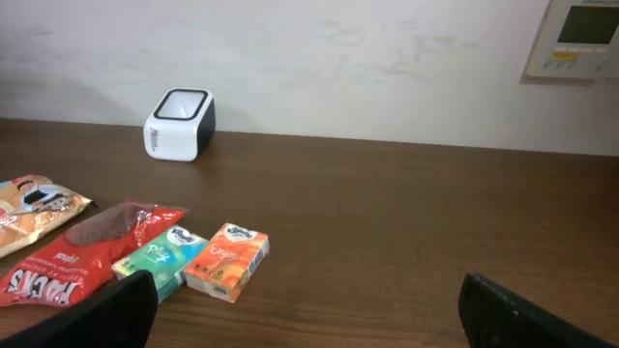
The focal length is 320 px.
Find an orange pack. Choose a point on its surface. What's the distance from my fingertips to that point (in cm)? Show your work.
Where the fingertips would meet: pixel (306, 288), depth ≈ 9.5 cm
Orange pack: pixel (220, 271), depth ≈ 28.1 cm
Ahead = object depth - fingertip depth = 28.1 - 9.5 = 18.6 cm
Right of the fingertips ≈ -7.8 cm
Down from the fingertips ≈ 5.4 cm
Total distance = √(ahead² + right² + down²) = √(18.6² + (-7.8)² + 5.4²) = 20.9 cm
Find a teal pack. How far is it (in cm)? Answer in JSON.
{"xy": [164, 256], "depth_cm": 29.1}
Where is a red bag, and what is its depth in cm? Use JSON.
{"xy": [54, 278], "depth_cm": 26.4}
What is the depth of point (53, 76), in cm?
61.5
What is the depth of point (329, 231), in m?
0.38
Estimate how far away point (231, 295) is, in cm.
27.5
